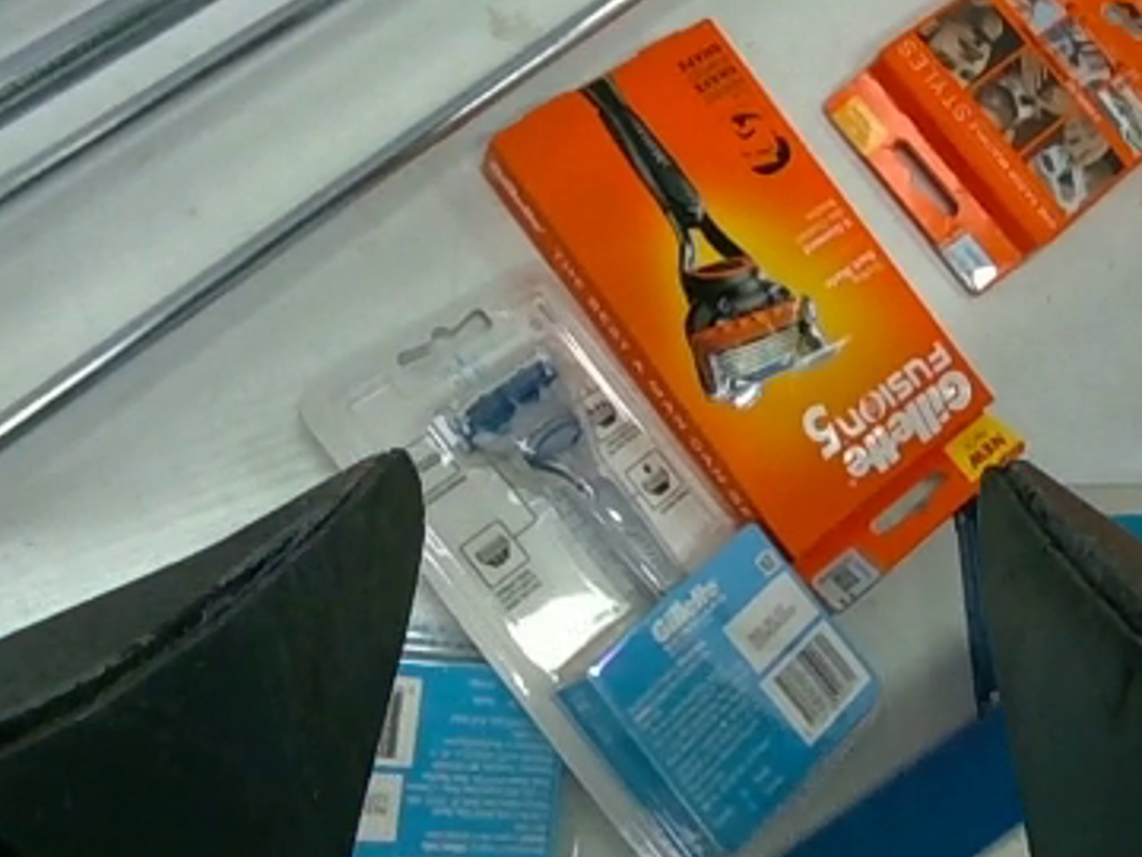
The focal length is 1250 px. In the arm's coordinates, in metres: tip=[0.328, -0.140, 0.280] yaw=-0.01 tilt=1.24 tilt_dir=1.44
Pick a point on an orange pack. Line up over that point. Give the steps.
Orange pack: pixel (1000, 115)
Spot straight below the gripper: (464, 651)
Offset right in the picture ≈ 0.188 m
Offset up in the picture ≈ 0.209 m
Picture right, in the arm's axes = (cos(yaw), sin(yaw)) = (cos(-0.01), sin(-0.01)) = (1.000, -0.010)
Picture up, in the arm's axes = (-sin(yaw), cos(yaw)) = (0.010, 1.000)
Move = offset right × picture right + offset up × picture up = 0.188 × (1.000, -0.010) + 0.209 × (0.010, 1.000) = (0.190, 0.207) m
Goal = tip + move = (0.328, -0.140) + (0.190, 0.207) = (0.518, 0.067) m
Distance to move = √(0.190² + 0.207²) = 0.281 m
Lined up already (within 0.02 m)? 0.281 ≥ 0.02, so no
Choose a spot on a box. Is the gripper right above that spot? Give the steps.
Box: pixel (810, 385)
Spot straight below the gripper: (464, 651)
Offset right in the picture ≈ 0.109 m
Offset up in the picture ≈ 0.092 m
Picture right, in the arm's axes = (cos(yaw), sin(yaw)) = (cos(-0.01), sin(-0.01)) = (1.000, -0.010)
Picture up, in the arm's axes = (-sin(yaw), cos(yaw)) = (0.010, 1.000)
Move = offset right × picture right + offset up × picture up = 0.109 × (1.000, -0.010) + 0.092 × (0.010, 1.000) = (0.110, 0.091) m
Goal = tip + move = (0.328, -0.140) + (0.110, 0.091) = (0.438, -0.049) m
Distance to move = √(0.110² + 0.091²) = 0.143 m
Lined up (within 0.02 m)? 0.143 ≥ 0.02, so no
